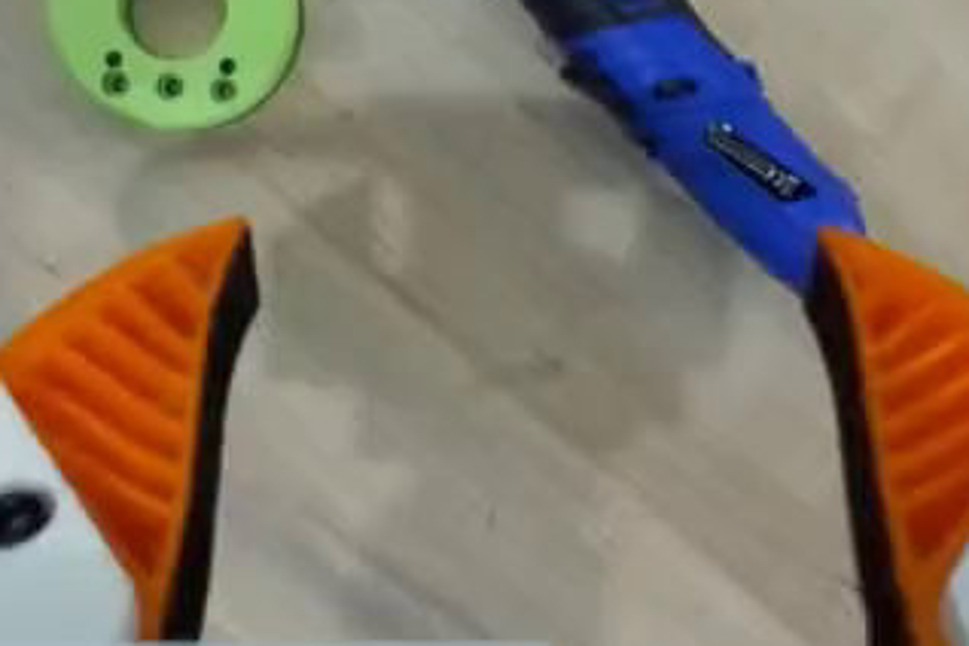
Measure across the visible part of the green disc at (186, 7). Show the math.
Real span ~ 8.7 cm
Opposite edges: (50, 7), (297, 7)
Span in the image = 297 - 50 = 247 px
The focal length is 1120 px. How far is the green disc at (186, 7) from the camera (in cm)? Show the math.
Distance = focal length * real span / span in the image = 1120 * 8.7 / 247 = 39.4 cm
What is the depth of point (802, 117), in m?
0.478
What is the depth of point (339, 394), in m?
0.450
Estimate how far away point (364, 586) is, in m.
0.459
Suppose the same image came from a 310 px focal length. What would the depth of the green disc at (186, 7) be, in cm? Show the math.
Distance = focal length * real span / span in the image = 310 * 8.7 / 247 = 10.9 cm
